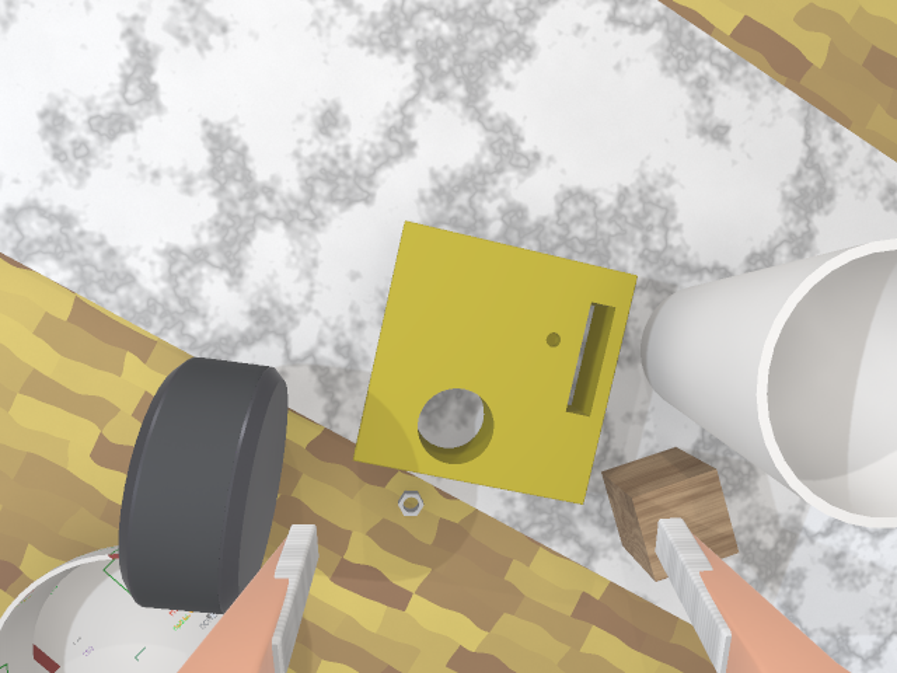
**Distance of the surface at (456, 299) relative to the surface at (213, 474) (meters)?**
0.11

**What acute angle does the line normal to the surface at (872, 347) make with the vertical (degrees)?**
84

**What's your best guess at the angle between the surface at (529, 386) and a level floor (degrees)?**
0

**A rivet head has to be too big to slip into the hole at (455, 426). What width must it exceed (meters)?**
0.03

